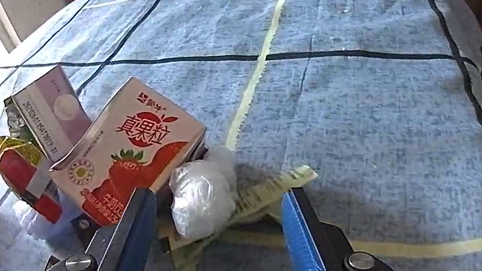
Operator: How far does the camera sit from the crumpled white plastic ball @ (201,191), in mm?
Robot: 136 mm
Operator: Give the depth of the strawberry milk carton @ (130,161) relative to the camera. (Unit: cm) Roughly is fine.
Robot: 16 cm
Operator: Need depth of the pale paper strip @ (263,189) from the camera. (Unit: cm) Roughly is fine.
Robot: 17 cm
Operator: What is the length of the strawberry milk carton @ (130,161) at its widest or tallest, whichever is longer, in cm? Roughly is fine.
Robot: 7 cm
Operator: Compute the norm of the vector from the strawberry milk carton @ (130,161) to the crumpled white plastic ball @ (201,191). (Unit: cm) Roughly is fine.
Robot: 5 cm
